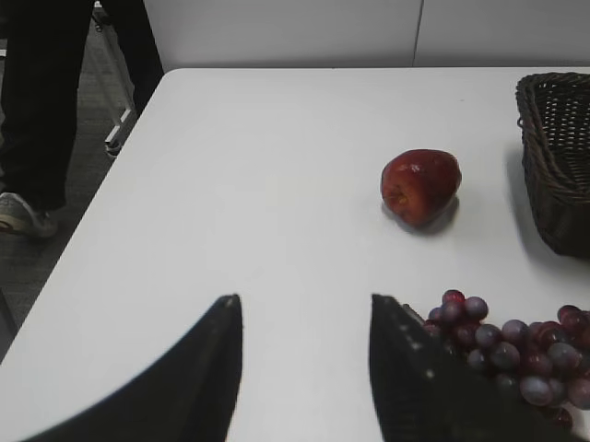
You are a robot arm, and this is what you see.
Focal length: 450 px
Estimate the real-world distance between the spot at pixel column 110, row 121 and the spot at pixel column 522, row 98. -> 170.9 centimeters
Determine whether the spot at pixel column 22, row 157 or the spot at pixel column 129, row 222 is closer to the camera. -> the spot at pixel column 129, row 222
What depth does the camera see the spot at pixel column 239, row 17 at? -> 66.4 centimeters
Distance of the spot at pixel column 110, row 121 from the lens? -> 183.9 centimeters
Does the spot at pixel column 522, row 98 fall at a range of less than 100 centimeters from the camera? -> yes
Is the spot at pixel column 306, row 305 more distant from the camera than 80 centimeters? -> no
How far away does the spot at pixel column 14, row 90 sit from the point where this was shot? -> 113.6 centimeters
